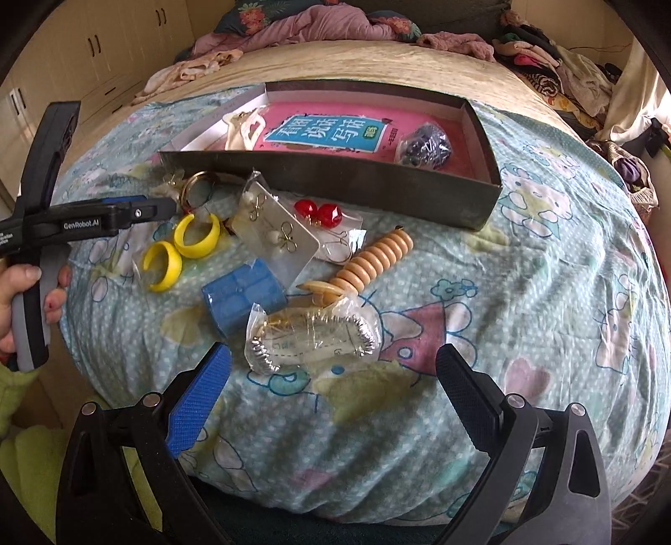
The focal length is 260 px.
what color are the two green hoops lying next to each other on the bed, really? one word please yellow
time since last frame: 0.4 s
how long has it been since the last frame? 0.4 s
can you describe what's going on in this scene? a bunch of small accessories, some in clear plastic packaging, are spread out on a bed with a cartoon-print cover, next to an open shallow box. a hand on the left is holding another gripper device, and the camera's own gripper jaws show at the bottom. behind the bed there are cabinets and piles of clothes.
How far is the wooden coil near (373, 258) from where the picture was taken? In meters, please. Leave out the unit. 0.152
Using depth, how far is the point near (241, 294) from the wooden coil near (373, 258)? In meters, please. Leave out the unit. 0.078
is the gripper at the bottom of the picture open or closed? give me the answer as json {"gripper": "open"}
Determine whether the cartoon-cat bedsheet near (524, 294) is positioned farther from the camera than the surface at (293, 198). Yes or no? no
